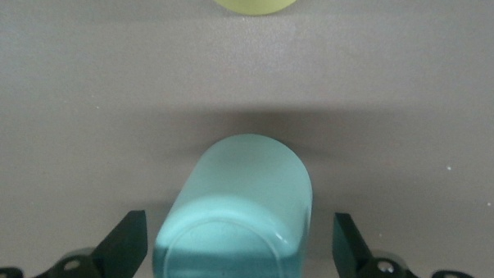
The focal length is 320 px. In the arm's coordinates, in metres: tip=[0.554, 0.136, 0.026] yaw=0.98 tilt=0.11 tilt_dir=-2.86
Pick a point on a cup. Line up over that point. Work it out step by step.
Cup: at (238, 227)
Spot straight below the gripper: (243, 220)
Offset right in the image ≈ 0.006 m
Offset up in the image ≈ 0.020 m (measured parallel to the ground, though from here the point appears below the landing spot)
Image right, in the arm's axes = (cos(yaw), sin(yaw)) = (cos(0.98), sin(0.98)) = (0.557, 0.830)
Image up, in the arm's axes = (-sin(yaw), cos(yaw)) = (-0.830, 0.557)
Move = offset right × image right + offset up × image up = 0.006 × (0.557, 0.830) + 0.020 × (-0.830, 0.557) = (-0.013, 0.016) m
Goal = tip + move = (0.554, 0.136) + (-0.013, 0.016) = (0.541, 0.152) m
Length of the move = √((-0.013)² + 0.016²) = 0.021 m
Already lined up (within 0.02 m)? 0.021 ≥ 0.02, so no
